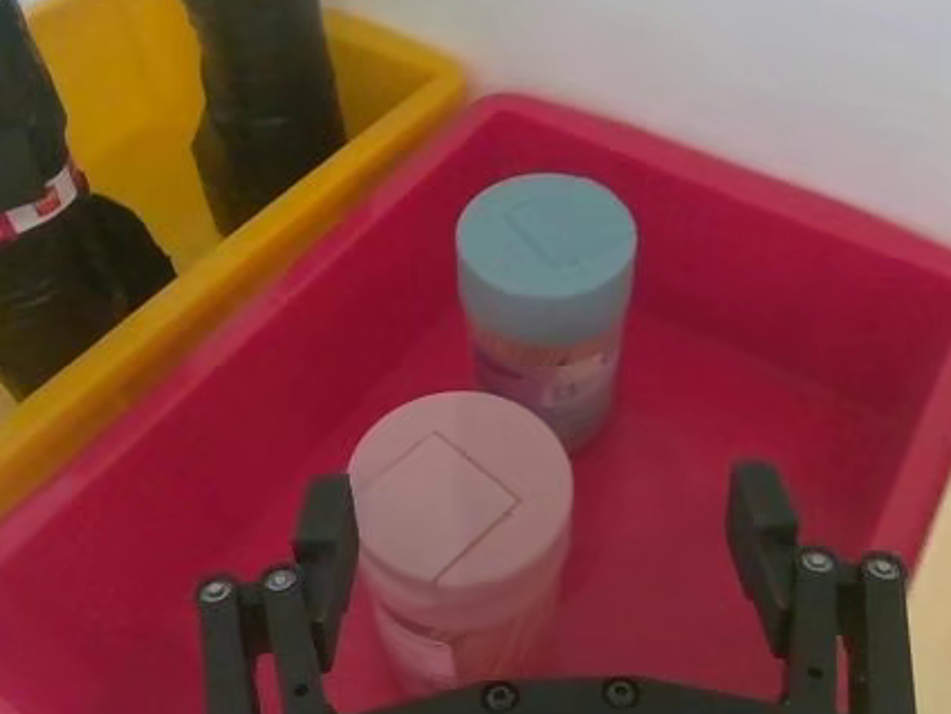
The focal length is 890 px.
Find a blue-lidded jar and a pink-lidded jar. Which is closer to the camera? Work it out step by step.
Blue-lidded jar: pixel (543, 239), depth ≈ 23.6 cm
Pink-lidded jar: pixel (460, 477), depth ≈ 18.8 cm
Compare the depths: 18.8 < 23.6
Answer: pink-lidded jar
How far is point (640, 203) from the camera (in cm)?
28.9
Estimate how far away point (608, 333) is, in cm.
24.5
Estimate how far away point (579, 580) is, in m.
0.26
